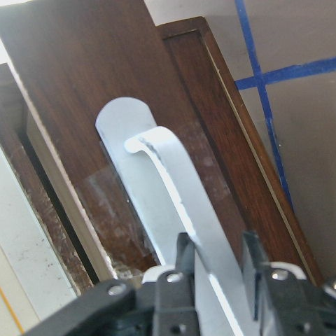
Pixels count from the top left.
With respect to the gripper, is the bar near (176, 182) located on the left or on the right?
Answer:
left
